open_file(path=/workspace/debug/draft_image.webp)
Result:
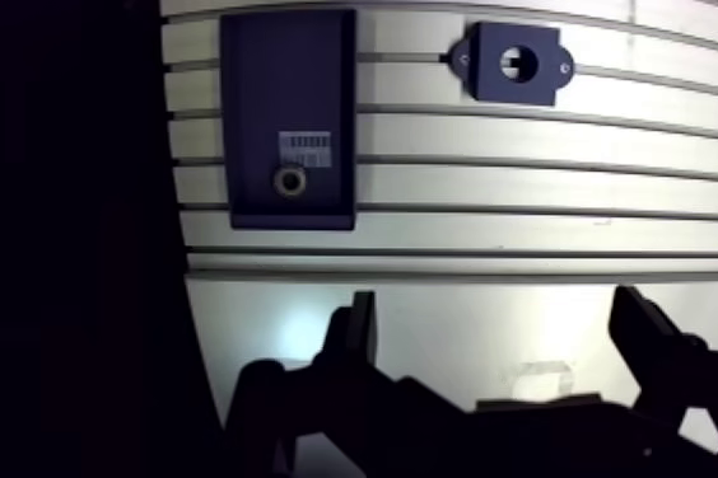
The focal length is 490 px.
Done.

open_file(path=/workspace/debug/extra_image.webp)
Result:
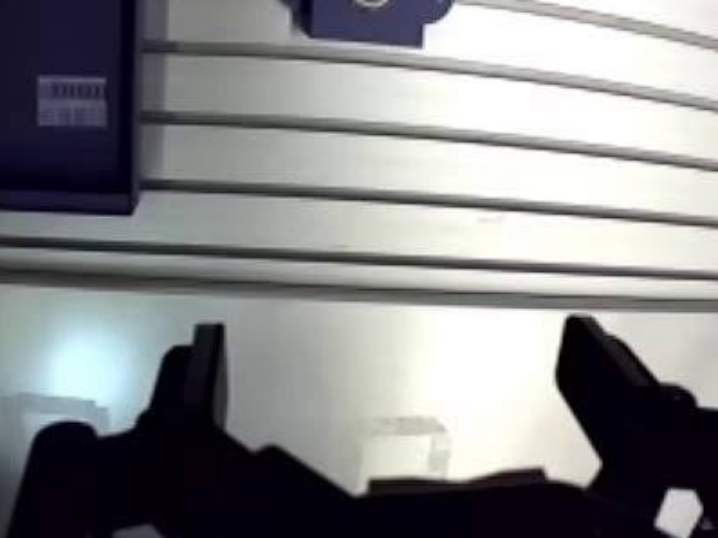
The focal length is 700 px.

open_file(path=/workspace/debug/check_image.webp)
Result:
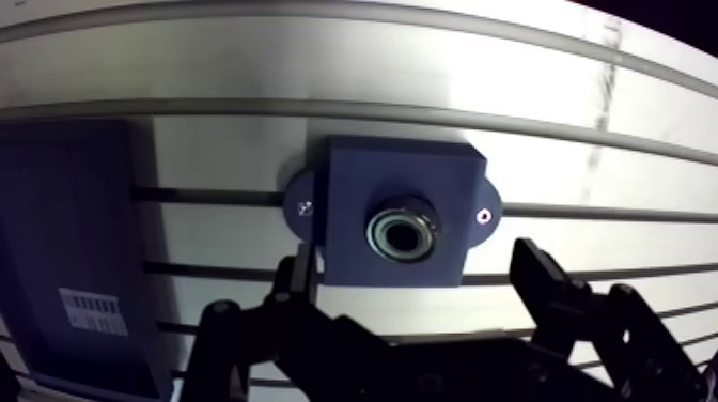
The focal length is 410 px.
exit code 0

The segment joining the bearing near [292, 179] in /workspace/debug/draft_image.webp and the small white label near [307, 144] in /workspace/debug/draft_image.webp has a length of 1.5 in.
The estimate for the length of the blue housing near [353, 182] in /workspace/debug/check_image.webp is 4.7 in.
